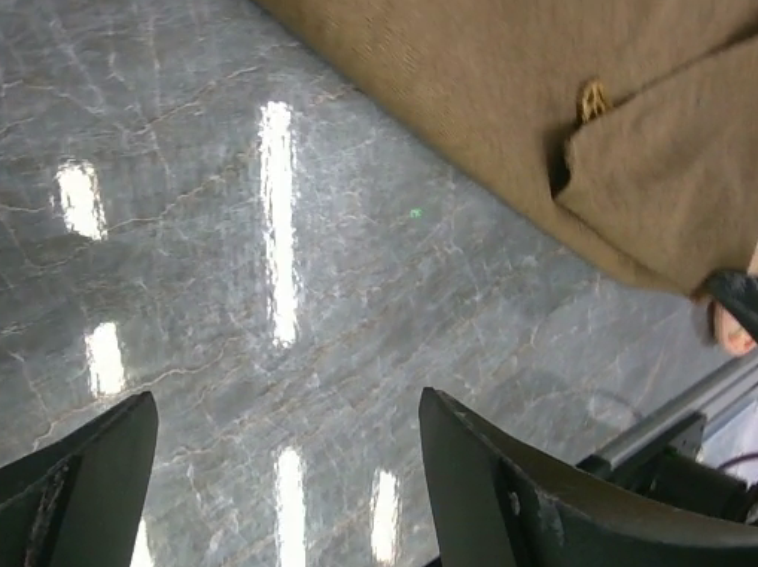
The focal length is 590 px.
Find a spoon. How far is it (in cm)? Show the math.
Pixel: (590, 100)
Endpoints: (592, 79), (592, 119)
Span in the image = 119 - 79 = 40 px
Real span ≈ 1.9 cm
Depth = focal length * real span / span in the image = 590 * 1.9 / 40 = 28.0 cm
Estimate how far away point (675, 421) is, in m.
0.518
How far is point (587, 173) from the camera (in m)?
0.286
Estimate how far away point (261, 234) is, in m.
0.197
